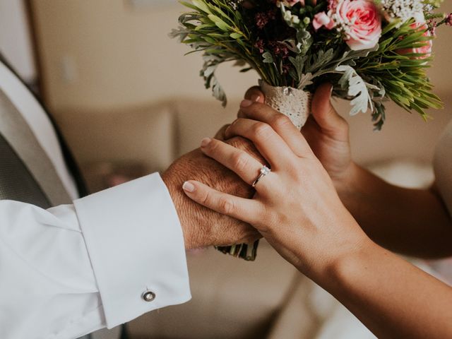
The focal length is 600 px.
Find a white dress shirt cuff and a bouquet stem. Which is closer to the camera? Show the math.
White dress shirt cuff: at (135, 248), depth ≈ 47.1 cm
Bouquet stem: at (299, 118), depth ≈ 53.7 cm
Depths: 47.1 < 53.7
Closer to the camera: white dress shirt cuff
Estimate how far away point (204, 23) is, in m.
0.476
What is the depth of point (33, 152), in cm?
65.2
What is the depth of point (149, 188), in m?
0.494
